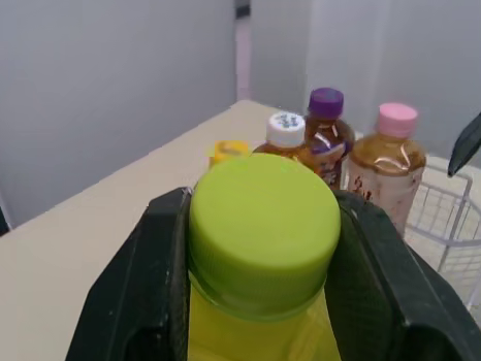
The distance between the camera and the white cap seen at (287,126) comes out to 0.33 m.
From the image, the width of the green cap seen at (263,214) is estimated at 0.03 m.
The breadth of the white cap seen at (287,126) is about 0.03 m.
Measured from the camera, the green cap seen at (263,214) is 0.08 m away.
